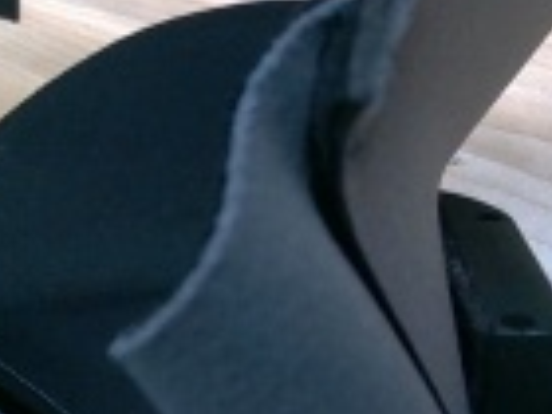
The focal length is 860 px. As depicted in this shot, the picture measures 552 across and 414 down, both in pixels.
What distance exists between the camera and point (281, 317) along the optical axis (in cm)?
4.8

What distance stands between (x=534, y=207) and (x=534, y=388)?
165 millimetres

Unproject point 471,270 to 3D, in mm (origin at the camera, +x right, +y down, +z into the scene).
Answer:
(21, 7, 89)

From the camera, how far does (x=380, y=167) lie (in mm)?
66

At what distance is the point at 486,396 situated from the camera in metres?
0.078

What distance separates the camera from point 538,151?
24.6 centimetres

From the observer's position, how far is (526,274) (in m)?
0.087

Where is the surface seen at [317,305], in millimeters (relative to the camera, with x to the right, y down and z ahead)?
(3, 6, 51)

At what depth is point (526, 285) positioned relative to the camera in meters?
0.084

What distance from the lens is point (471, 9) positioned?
0.230 feet

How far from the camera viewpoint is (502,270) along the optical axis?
0.088 metres

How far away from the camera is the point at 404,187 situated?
0.241ft

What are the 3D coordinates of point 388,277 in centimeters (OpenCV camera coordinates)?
(0.9, 0.5, 6.6)
